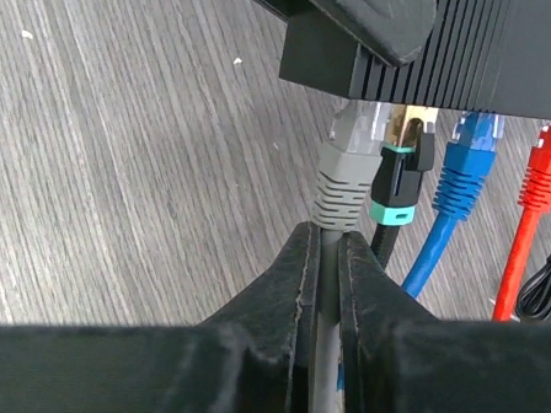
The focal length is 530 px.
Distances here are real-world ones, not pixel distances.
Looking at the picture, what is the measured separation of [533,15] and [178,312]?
0.15m

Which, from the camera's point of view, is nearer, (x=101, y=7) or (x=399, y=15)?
(x=399, y=15)

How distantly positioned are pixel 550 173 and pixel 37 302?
174mm

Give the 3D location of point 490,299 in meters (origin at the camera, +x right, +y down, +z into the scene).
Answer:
(0.095, 0.041, 0.226)

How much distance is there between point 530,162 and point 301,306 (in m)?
0.12

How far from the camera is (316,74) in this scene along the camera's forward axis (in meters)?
0.11

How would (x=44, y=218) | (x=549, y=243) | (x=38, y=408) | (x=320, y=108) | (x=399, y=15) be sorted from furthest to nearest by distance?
1. (x=549, y=243)
2. (x=320, y=108)
3. (x=44, y=218)
4. (x=399, y=15)
5. (x=38, y=408)

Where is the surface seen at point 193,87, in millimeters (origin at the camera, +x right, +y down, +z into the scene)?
(-30, -45, 204)

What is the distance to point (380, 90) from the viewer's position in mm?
106

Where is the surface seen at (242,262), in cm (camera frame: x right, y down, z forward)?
(-1.1, 2.0, 20.1)

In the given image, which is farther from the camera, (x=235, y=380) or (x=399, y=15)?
(x=399, y=15)

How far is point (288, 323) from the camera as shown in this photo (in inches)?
3.19

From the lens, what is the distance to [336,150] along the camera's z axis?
0.399 feet

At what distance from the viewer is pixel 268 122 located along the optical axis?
0.21 meters

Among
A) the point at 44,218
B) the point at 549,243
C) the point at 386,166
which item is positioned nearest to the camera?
the point at 386,166

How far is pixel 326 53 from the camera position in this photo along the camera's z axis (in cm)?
10.8

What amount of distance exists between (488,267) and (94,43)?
0.18m

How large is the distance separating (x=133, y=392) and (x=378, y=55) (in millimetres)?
83

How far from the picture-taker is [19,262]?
0.603 ft

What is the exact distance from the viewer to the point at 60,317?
18.5 centimetres

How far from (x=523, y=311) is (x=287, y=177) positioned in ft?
0.40

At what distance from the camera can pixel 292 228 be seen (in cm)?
20.8

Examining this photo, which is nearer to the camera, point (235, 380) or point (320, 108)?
point (235, 380)
